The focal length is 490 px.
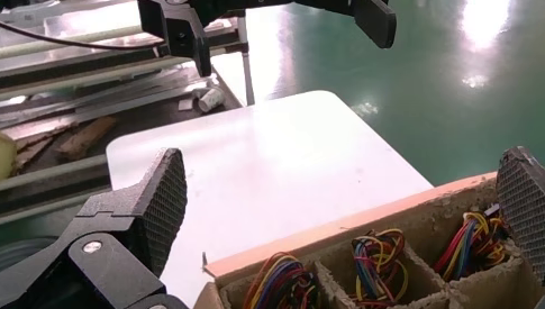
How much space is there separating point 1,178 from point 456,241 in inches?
48.99

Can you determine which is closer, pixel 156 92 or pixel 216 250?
pixel 216 250

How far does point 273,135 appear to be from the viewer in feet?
3.512

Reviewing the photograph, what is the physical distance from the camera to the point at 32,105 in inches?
65.20

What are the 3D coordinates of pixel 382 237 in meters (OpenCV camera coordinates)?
(0.110, 0.082, 0.483)

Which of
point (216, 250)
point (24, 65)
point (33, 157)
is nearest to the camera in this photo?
point (216, 250)

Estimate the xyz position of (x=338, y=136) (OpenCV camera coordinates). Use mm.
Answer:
(144, -39, 1053)

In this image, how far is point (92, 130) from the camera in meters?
1.532

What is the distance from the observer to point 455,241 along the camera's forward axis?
1.544ft

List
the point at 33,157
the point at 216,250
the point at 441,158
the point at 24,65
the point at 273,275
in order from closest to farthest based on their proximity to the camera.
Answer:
the point at 273,275 < the point at 216,250 < the point at 24,65 < the point at 33,157 < the point at 441,158

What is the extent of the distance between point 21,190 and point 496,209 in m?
1.191

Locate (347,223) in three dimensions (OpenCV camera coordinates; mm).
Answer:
(77, 69, 495)

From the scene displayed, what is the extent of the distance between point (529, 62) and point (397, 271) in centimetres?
257.3

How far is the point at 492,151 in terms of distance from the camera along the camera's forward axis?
2.027 meters

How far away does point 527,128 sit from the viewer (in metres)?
2.126

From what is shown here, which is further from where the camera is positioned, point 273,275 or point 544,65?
point 544,65

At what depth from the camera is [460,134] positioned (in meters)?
2.145

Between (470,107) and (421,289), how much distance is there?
80.52 inches

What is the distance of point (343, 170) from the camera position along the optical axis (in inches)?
37.73

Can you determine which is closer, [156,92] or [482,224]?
[482,224]

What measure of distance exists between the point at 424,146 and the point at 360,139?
3.814ft

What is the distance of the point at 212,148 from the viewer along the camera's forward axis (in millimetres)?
1050

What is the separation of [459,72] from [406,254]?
2.342 metres
